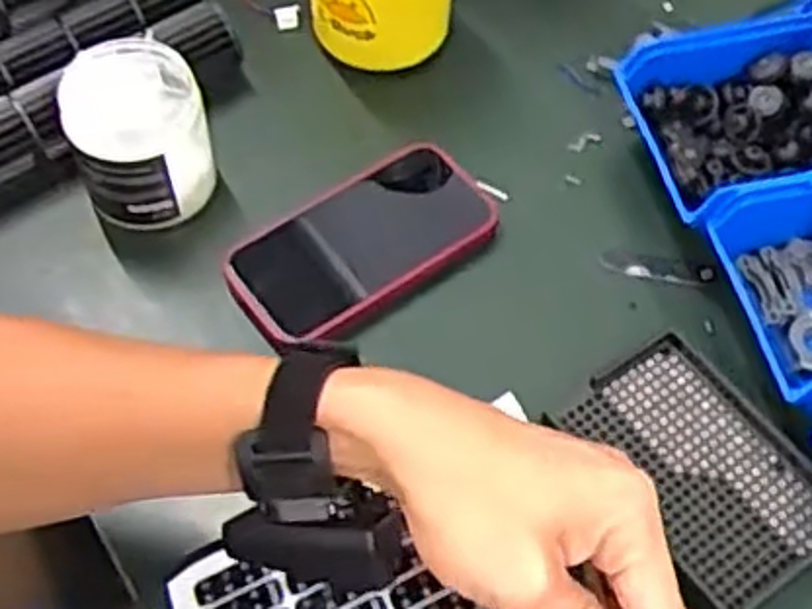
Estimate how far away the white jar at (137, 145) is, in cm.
63.9
